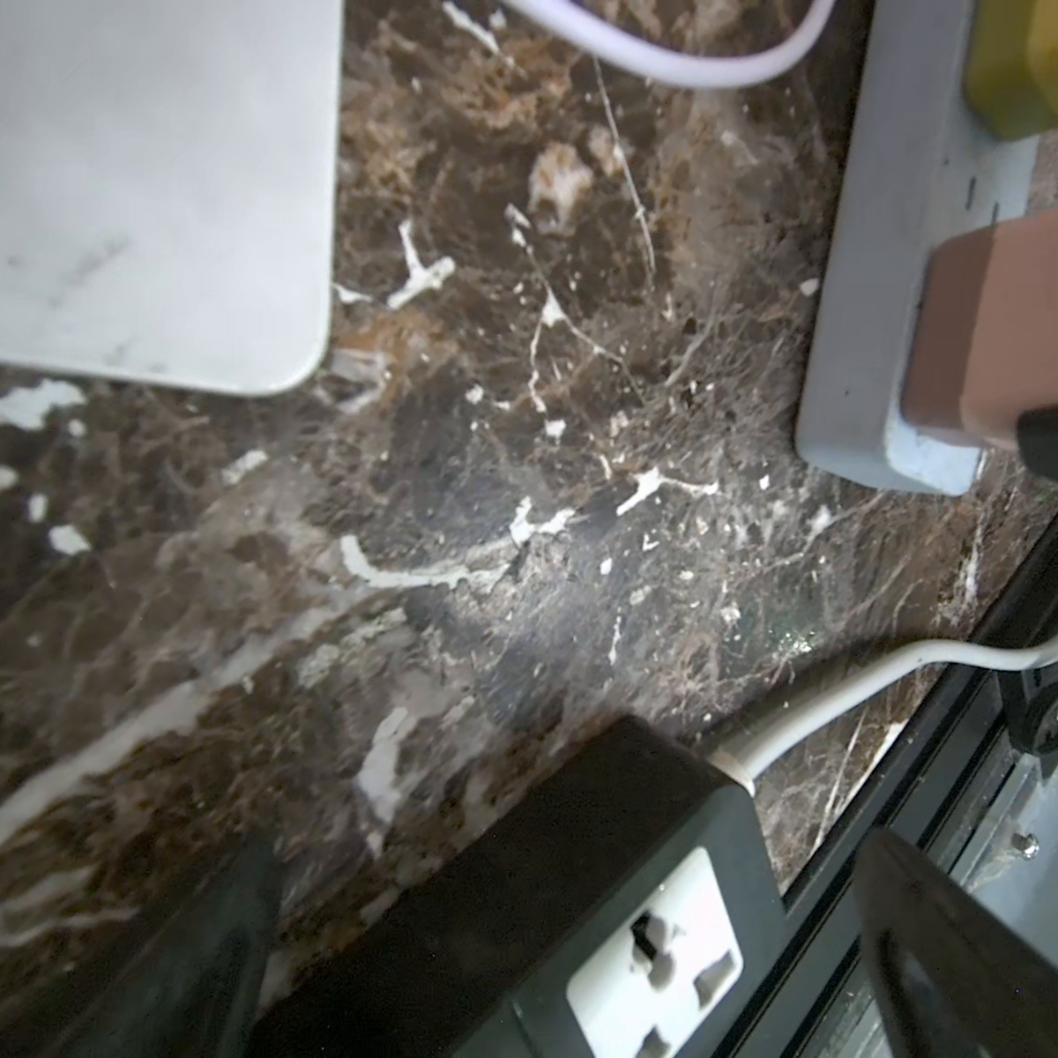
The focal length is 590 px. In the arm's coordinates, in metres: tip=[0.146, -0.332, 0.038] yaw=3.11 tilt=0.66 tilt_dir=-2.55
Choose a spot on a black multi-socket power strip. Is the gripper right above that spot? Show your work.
Black multi-socket power strip: at (543, 898)
Where the gripper would land: (481, 783)
Offset right in the image ≈ 0.002 m
Offset up in the image ≈ -0.012 m
Image right, in the arm's axes = (cos(yaw), sin(yaw)) = (cos(3.11), sin(3.11)) = (-1.000, 0.032)
Image up, in the arm's axes = (-sin(yaw), cos(yaw)) = (-0.032, -1.000)
Move = offset right · image right + offset up · image up = 0.002 · (-1.000, 0.032) + (-0.012) · (-0.032, -1.000) = (-0.002, 0.012) m
New position = tip + move = (0.146, -0.332) + (-0.002, 0.012) = (0.144, -0.320) m
Length of the move = √((-0.002)² + 0.012²) = 0.012 m
Lined up (within 0.02 m)? 0.012 < 0.02, so yes
